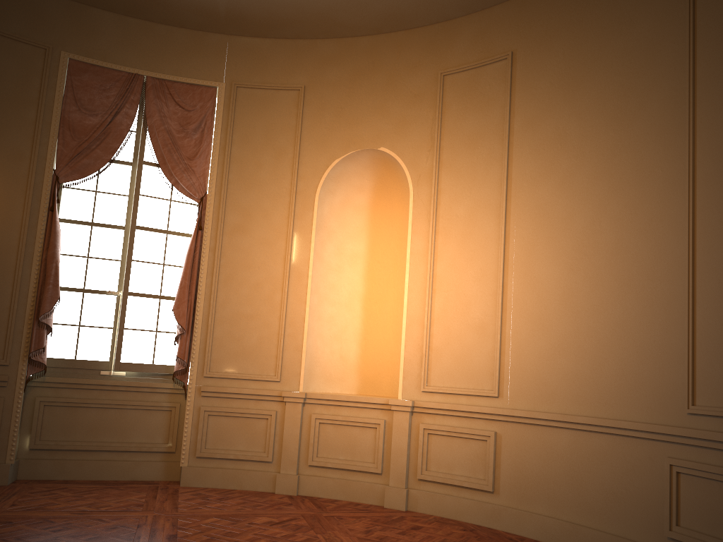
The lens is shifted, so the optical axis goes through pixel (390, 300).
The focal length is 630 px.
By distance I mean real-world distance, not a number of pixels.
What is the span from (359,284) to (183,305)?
1.63 meters

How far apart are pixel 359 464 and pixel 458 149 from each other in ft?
9.27

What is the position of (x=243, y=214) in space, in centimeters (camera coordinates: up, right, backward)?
(80, -137, -587)

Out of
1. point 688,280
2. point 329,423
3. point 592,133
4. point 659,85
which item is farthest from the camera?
point 329,423

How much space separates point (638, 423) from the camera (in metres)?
3.83

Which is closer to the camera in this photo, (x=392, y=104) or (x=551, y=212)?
(x=551, y=212)

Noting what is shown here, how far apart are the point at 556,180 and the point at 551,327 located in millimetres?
1110

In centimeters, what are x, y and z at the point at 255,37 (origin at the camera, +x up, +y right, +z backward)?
(255, -131, -609)

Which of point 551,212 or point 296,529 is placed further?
point 551,212

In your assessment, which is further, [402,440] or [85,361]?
[85,361]

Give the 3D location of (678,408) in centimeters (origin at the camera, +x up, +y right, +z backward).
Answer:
(-63, 167, -363)

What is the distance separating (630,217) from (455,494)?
248 centimetres

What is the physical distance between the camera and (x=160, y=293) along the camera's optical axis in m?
5.85

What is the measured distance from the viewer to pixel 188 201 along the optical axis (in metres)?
5.86

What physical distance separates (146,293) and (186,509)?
83.4 inches

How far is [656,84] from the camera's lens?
4.05 m

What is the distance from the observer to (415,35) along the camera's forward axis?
574 cm

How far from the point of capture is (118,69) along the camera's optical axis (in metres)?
5.78

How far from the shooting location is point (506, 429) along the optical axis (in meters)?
4.72

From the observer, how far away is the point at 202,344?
570cm

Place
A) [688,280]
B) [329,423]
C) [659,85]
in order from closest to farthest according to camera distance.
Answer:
[688,280] < [659,85] < [329,423]

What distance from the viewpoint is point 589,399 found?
4.22 m

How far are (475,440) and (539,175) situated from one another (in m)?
2.11
